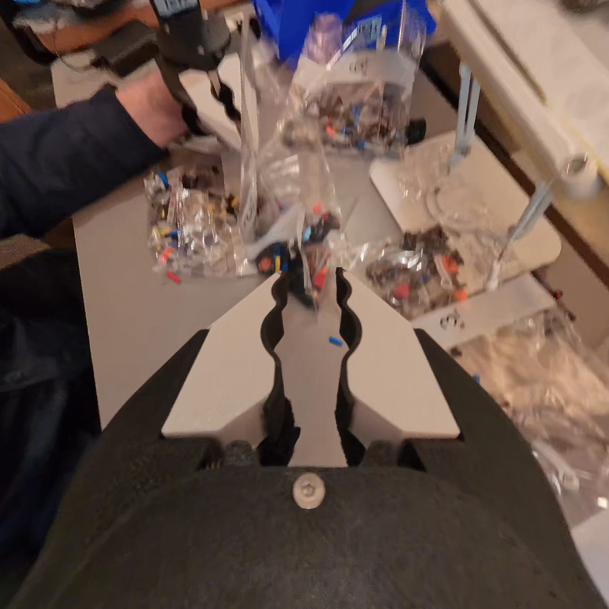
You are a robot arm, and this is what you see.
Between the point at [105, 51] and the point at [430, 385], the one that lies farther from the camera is the point at [105, 51].
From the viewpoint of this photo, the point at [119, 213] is 39.1 cm away.
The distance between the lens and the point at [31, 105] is 155.9 cm.
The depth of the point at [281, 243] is 30.0 cm.
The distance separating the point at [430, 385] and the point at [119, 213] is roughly 45.7 cm.
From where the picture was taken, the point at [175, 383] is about 7.5 cm away.
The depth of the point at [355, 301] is 10.7 cm.
